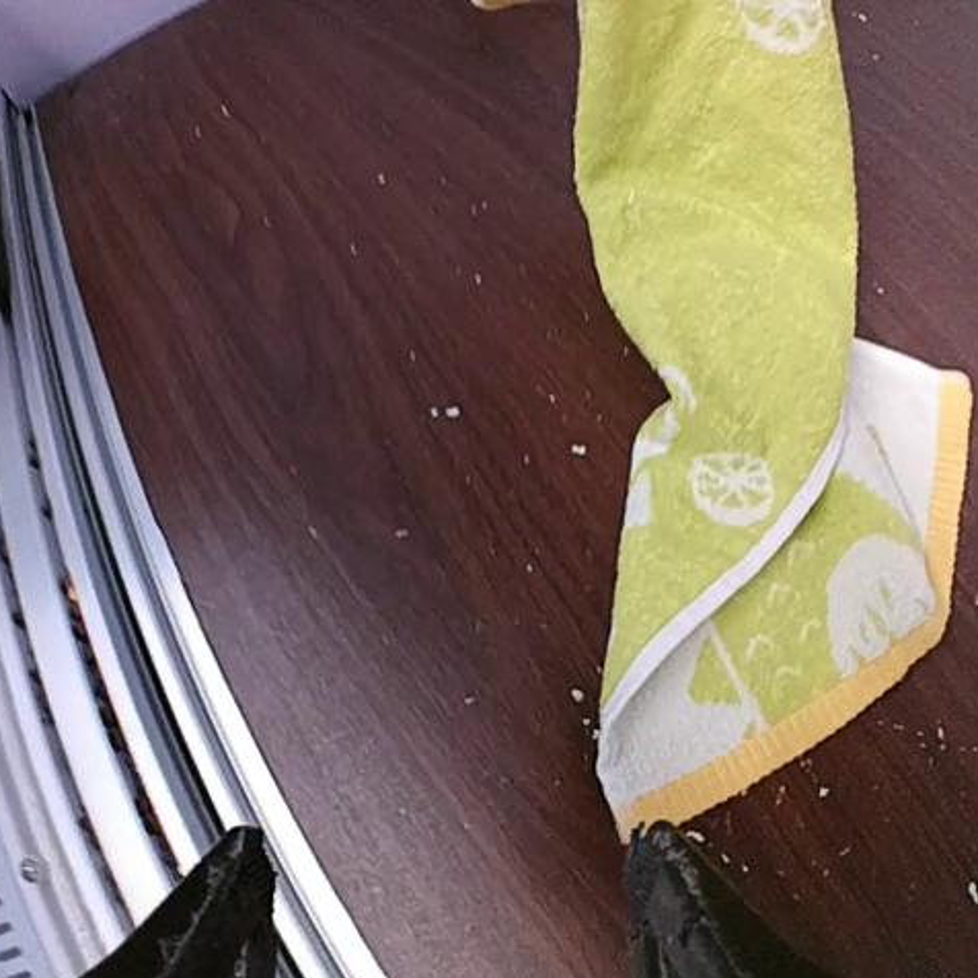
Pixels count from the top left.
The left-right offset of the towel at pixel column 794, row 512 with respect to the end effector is 11.9 cm right.
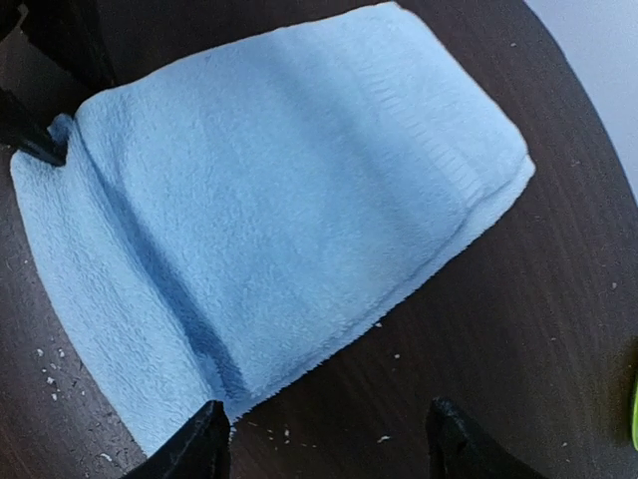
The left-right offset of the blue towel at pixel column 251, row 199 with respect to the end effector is 3.6 cm left.
